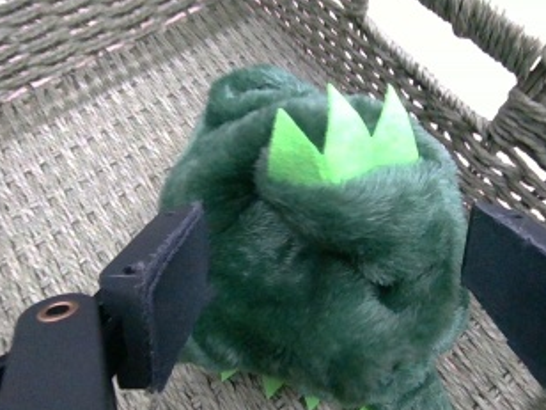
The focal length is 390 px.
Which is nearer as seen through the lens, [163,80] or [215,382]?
[215,382]

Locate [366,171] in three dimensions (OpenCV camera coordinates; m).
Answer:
(0.026, -0.009, 0.106)

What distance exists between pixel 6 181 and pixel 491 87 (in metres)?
0.321

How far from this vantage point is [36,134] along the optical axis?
26.9cm

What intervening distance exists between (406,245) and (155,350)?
0.238 ft

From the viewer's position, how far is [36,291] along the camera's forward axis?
0.731 ft

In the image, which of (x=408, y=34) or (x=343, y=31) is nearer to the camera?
(x=343, y=31)

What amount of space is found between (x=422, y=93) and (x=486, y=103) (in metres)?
0.093

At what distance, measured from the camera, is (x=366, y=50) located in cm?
20.2

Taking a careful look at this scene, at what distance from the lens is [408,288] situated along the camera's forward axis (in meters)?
0.114

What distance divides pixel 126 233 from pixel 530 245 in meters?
0.209

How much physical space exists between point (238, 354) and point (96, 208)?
147 mm

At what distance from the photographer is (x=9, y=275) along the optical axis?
22.9 cm

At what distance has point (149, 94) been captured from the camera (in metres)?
0.272

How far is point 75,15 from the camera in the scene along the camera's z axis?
261 millimetres

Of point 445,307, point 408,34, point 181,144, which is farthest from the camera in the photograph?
point 408,34

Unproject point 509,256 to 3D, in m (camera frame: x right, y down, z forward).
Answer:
(0.050, 0.011, 0.078)

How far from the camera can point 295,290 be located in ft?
0.409

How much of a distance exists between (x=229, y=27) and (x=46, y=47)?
12.4 cm

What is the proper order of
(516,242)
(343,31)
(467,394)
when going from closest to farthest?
(516,242) → (467,394) → (343,31)

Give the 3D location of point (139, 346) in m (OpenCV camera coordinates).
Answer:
(-0.023, 0.025, 0.070)

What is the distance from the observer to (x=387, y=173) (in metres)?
0.104

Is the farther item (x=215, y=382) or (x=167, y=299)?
(x=215, y=382)
